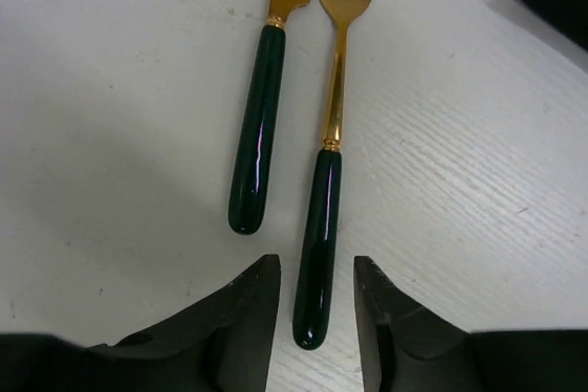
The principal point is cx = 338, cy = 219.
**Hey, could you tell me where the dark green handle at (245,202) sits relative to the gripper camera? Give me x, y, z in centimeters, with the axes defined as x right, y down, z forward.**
(-3.6, -0.7, 16.1)

